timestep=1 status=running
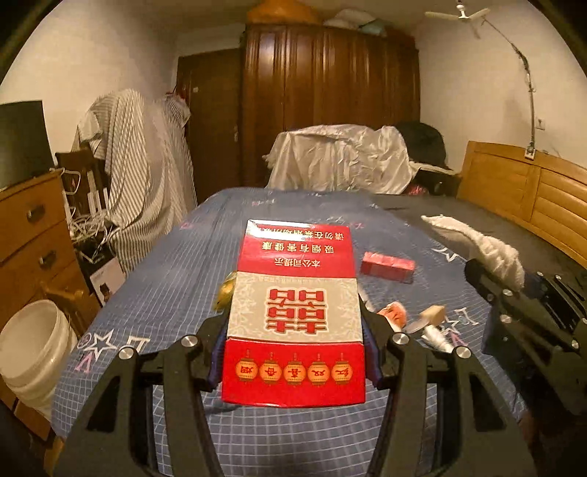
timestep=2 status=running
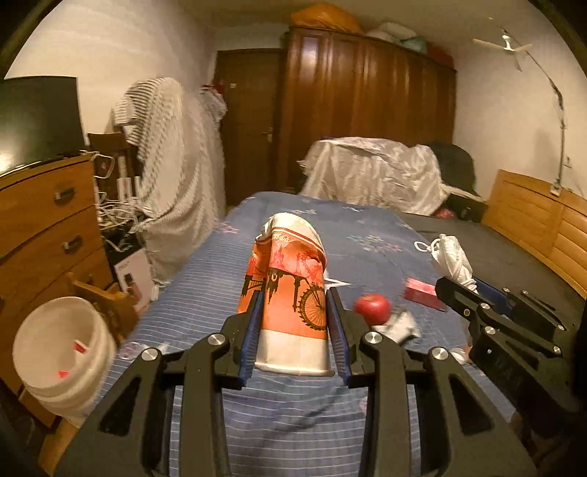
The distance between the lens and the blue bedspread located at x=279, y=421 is 21.9 centimeters.
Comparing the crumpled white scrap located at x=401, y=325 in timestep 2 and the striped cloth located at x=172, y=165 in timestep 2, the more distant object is the striped cloth.
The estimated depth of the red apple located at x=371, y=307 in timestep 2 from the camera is 40.7 centimeters.
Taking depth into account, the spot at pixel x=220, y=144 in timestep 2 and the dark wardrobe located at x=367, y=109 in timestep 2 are 163.5 centimeters apart.
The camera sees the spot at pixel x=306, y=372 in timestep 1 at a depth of 8.2 centimeters.
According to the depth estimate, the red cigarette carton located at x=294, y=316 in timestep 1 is 9.6 centimeters from the camera.
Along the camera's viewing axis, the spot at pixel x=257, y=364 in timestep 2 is 8.8 centimeters out.
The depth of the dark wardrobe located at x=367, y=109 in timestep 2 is 190.5 centimeters.
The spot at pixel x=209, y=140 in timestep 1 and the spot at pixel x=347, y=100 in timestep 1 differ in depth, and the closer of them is the spot at pixel x=347, y=100 in timestep 1.
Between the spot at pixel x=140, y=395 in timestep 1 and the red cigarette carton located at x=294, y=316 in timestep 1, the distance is 7.5 centimeters.
